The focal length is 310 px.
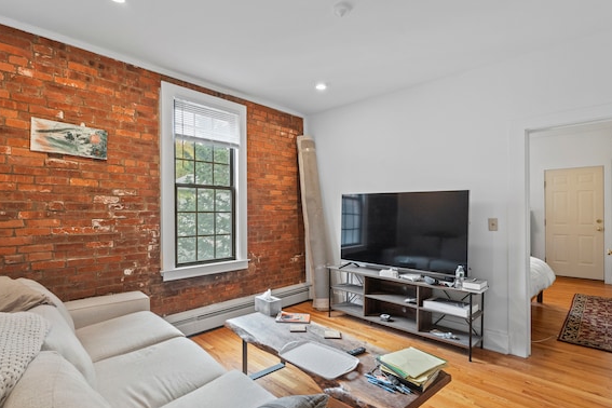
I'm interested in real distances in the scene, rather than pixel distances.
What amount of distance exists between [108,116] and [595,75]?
13.2 feet

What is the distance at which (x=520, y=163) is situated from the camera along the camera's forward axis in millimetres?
2864

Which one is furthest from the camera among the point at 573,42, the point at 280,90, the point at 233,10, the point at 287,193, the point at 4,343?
the point at 287,193

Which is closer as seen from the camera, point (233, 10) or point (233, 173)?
point (233, 10)

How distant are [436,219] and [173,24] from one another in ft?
9.14

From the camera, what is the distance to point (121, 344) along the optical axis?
6.14 feet

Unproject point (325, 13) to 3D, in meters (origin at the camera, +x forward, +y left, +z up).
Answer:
(2.26, -0.13, 1.34)

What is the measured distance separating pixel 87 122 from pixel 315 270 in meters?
2.93

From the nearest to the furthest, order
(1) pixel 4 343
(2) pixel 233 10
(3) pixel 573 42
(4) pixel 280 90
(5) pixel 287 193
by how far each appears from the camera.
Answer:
(1) pixel 4 343, (2) pixel 233 10, (3) pixel 573 42, (4) pixel 280 90, (5) pixel 287 193

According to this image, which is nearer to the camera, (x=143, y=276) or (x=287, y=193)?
(x=143, y=276)

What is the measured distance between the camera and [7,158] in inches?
88.7

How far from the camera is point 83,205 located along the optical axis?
2581 millimetres

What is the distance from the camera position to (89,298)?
257 cm

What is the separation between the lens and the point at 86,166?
8.56 feet

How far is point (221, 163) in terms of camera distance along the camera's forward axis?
3.63 meters

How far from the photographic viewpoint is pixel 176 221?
3192mm

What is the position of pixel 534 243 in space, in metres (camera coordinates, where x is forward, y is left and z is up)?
(6.34, -4.55, -0.79)

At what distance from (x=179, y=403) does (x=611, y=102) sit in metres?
3.52

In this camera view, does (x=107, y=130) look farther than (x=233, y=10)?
Yes

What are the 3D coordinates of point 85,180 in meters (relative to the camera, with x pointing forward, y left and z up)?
(2.60, 1.84, 0.19)

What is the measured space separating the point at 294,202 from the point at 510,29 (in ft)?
9.49

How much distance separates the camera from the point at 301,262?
4.46 meters

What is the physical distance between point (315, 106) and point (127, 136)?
2.31m
